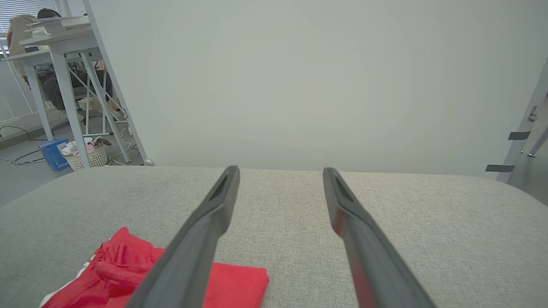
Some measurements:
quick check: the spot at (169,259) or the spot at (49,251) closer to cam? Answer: the spot at (169,259)
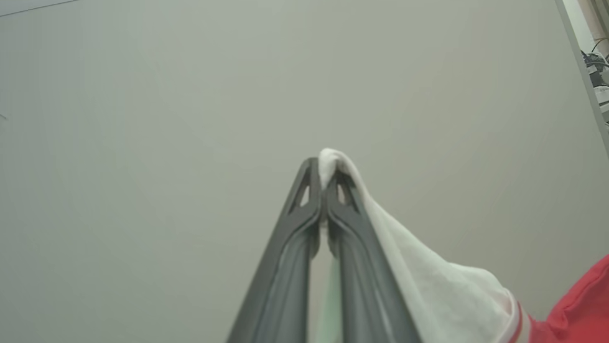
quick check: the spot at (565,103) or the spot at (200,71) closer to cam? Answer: the spot at (200,71)
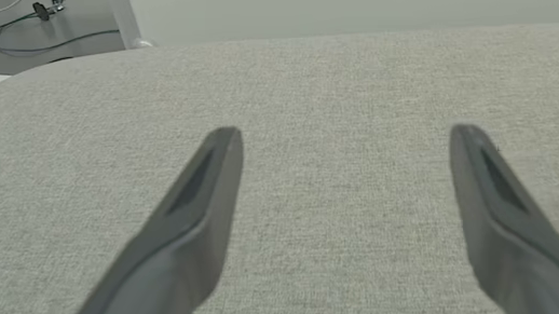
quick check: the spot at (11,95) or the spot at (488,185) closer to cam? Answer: the spot at (488,185)
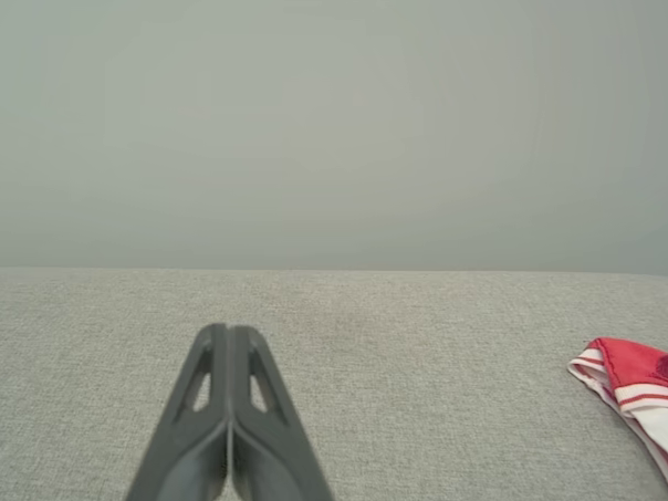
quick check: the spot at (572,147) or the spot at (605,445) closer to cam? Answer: the spot at (605,445)
